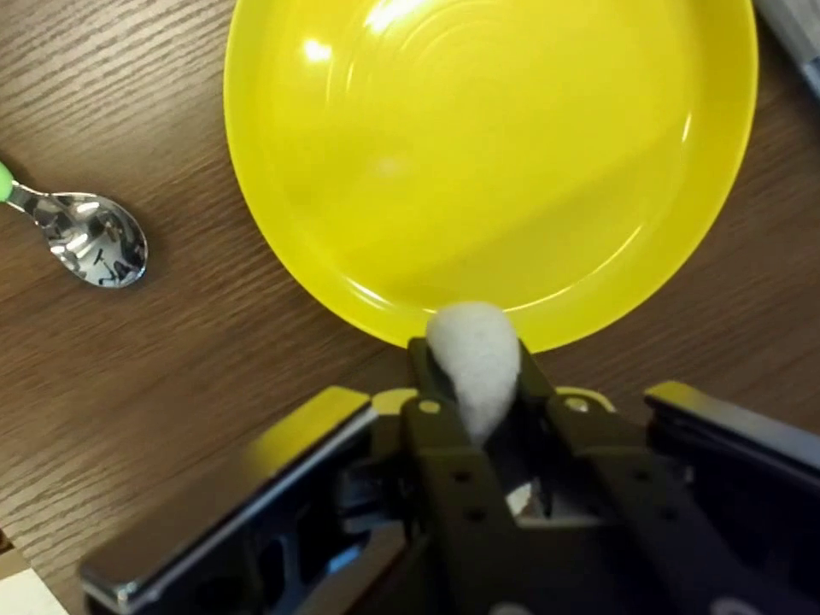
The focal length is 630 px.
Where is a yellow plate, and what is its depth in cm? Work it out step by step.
Location: (489, 143)
Endpoints: (237, 175), (734, 175)
Apparent span = 734 - 237 = 497 px
Real span ≈ 17.9 cm
Depth = focal length · real span / apparent span = 630 · 17.9 / 497 = 22.7 cm
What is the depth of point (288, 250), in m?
0.220
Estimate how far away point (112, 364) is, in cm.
23.9
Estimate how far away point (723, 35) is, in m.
0.222
